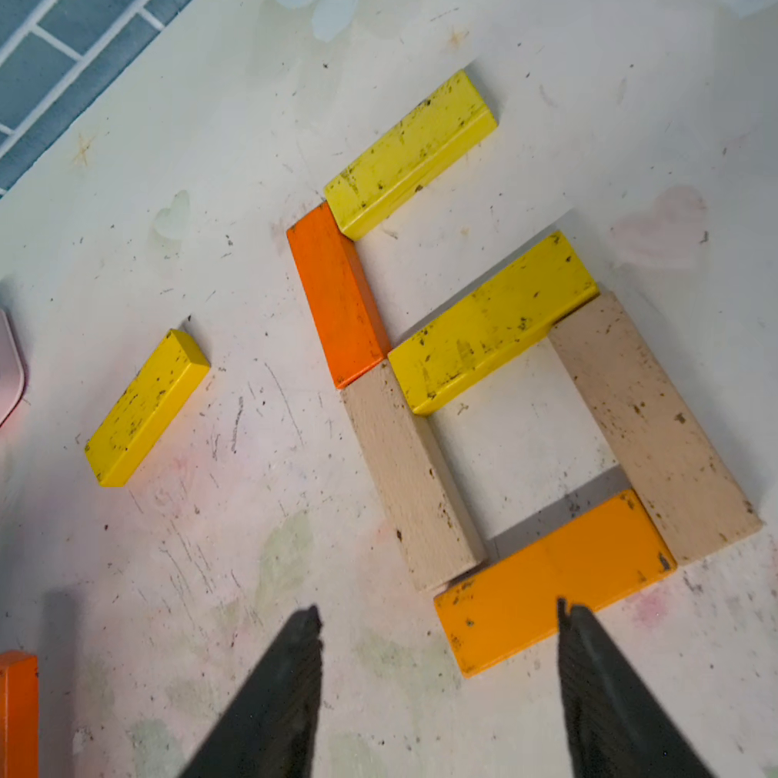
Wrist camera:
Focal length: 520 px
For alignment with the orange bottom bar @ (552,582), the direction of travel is right.
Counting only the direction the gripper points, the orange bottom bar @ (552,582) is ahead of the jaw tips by 6.9 cm.
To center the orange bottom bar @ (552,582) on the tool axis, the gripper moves 4.5 cm to the right and 7.1 cm down.
